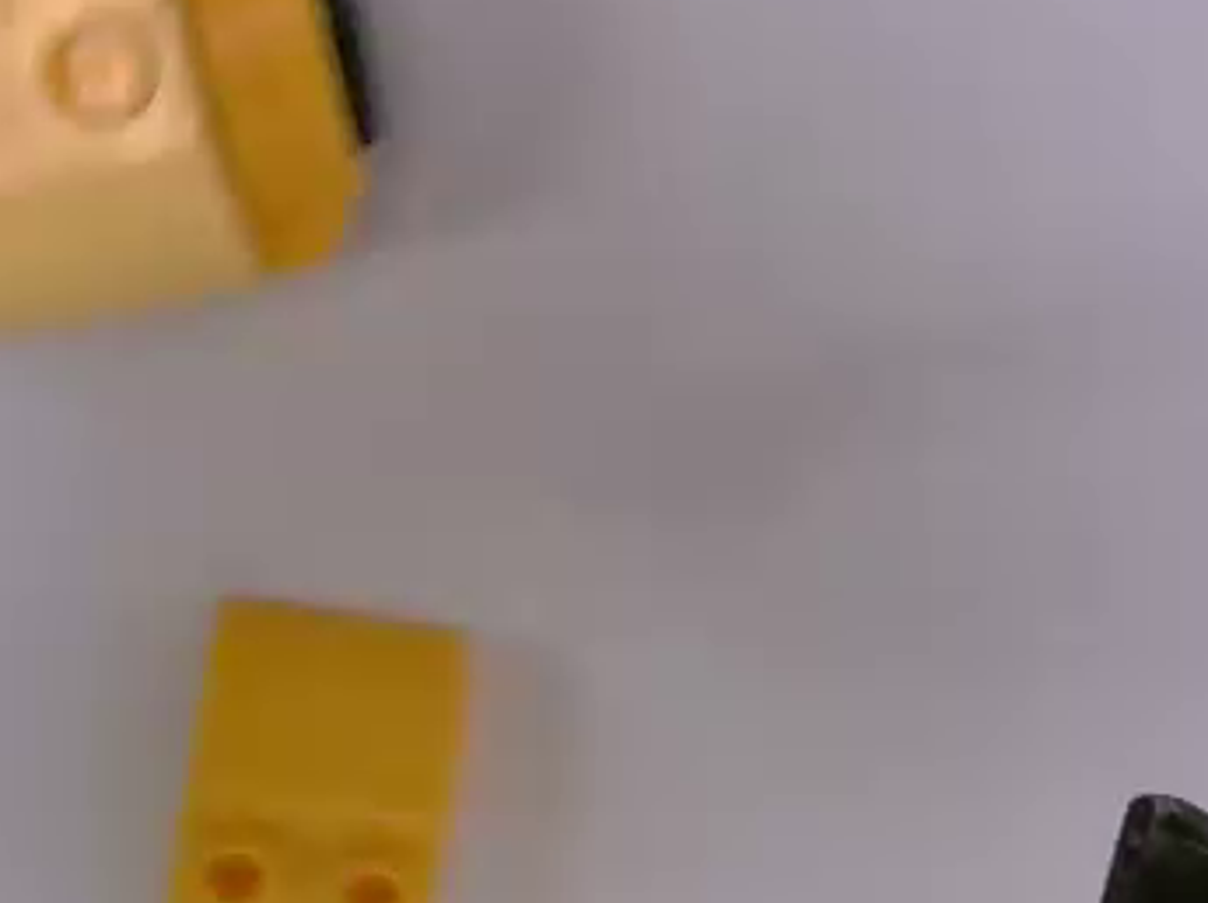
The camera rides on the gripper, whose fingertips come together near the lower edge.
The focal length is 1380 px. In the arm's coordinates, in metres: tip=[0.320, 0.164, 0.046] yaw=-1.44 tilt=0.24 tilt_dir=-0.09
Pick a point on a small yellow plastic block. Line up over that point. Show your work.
Small yellow plastic block: at (323, 785)
Spot straight below the gripper: (407, 509)
Error right in the image ≈ -0.011 m
Error up in the image ≈ -0.029 m
Image right, in the arm's axes = (cos(yaw), sin(yaw)) = (cos(-1.44), sin(-1.44)) = (0.130, -0.991)
Image up, in the arm's axes = (-sin(yaw), cos(yaw)) = (0.991, 0.130)
Move = error right × image right + error up × image up = -0.011 × (0.130, -0.991) + (-0.029) × (0.991, 0.130) = (-0.030, 0.007) m
Goal = tip + move = (0.320, 0.164) + (-0.030, 0.007) = (0.290, 0.171) m
Distance to move = √((-0.030)² + 0.007²) = 0.031 m
Lined up to begin with (within 0.02 m)? 0.031 ≥ 0.02, so no
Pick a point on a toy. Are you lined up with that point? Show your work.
Toy: at (43, 47)
Spot straight below the gripper: (407, 509)
Error right in the image ≈ -0.033 m
Error up in the image ≈ 0.057 m
Image right, in the arm's axes = (cos(yaw), sin(yaw)) = (cos(-1.44), sin(-1.44)) = (0.130, -0.991)
Image up, in the arm's axes = (-sin(yaw), cos(yaw)) = (0.991, 0.130)
Move = error right × image right + error up × image up = -0.033 × (0.130, -0.991) + 0.057 × (0.991, 0.130) = (0.052, 0.040) m
Goal = tip + move = (0.320, 0.164) + (0.052, 0.040) = (0.372, 0.204) m
Distance to move = √(0.052² + 0.040²) = 0.066 m
Lined up (within 0.02 m)? 0.066 ≥ 0.02, so no
